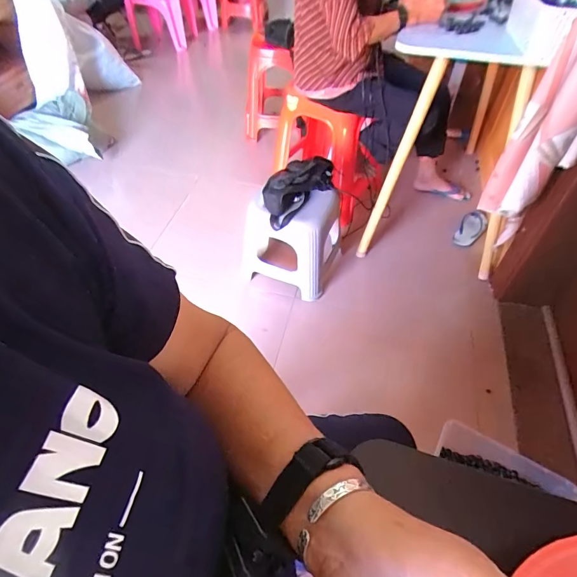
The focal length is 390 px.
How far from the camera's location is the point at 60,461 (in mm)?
166

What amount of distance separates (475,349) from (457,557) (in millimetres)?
1418

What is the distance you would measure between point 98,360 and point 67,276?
0.143ft

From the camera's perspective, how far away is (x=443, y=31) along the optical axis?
1.130 m

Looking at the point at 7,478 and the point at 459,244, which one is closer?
the point at 7,478

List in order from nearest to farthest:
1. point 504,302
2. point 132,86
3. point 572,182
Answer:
point 572,182
point 504,302
point 132,86

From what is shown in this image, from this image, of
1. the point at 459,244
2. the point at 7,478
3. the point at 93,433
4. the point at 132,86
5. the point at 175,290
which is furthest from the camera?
the point at 132,86

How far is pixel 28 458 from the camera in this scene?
159 millimetres

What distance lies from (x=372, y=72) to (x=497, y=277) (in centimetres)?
83.8

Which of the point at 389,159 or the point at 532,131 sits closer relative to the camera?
the point at 532,131

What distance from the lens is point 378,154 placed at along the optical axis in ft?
4.895

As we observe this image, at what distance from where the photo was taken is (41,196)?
191 millimetres

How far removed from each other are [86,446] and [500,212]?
50.22 inches

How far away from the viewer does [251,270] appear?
4.613 ft

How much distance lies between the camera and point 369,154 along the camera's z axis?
1.505 meters

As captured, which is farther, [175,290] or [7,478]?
[175,290]

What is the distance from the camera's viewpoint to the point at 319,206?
1.334 meters

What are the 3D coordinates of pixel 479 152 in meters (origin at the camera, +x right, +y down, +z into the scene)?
(0.921, -0.654, 1.869)

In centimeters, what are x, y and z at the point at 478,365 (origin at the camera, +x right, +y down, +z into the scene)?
(70.3, 28.5, 143.1)

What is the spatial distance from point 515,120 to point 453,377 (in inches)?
35.50

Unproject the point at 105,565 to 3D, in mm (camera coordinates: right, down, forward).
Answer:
(-79, 119, 166)

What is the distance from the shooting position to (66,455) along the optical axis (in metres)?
0.169

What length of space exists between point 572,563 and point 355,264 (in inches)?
54.45
